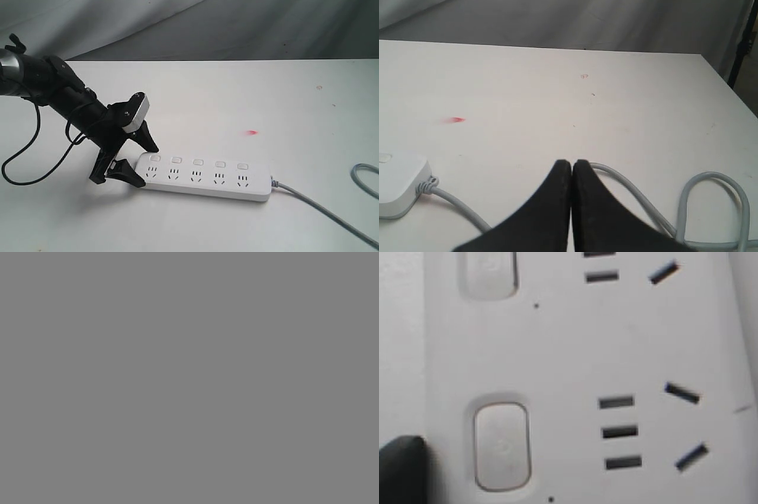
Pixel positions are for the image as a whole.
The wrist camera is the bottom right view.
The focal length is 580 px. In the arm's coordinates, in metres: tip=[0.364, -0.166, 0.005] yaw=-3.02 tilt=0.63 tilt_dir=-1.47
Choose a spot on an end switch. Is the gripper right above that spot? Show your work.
End switch: at (502, 443)
Going straight down, the gripper lands at: (606, 501)
Gap right in the image ≈ -0.020 m
Gap up in the image ≈ 0.010 m
Image right, in the arm's axes = (cos(yaw), sin(yaw)) = (cos(-3.02), sin(-3.02)) = (-0.993, -0.121)
Image up, in the arm's axes = (-sin(yaw), cos(yaw)) = (0.121, -0.993)
Move = gap right · image right + gap up · image up = -0.020 · (-0.993, -0.121) + 0.010 · (0.121, -0.993) = (0.021, -0.008) m
New position = tip + move = (0.364, -0.166) + (0.021, -0.008) = (0.385, -0.174) m
Distance to move = √(0.021² + (-0.008)²) = 0.022 m
Lined up (within 0.02 m)? 0.022 ≥ 0.02, so no
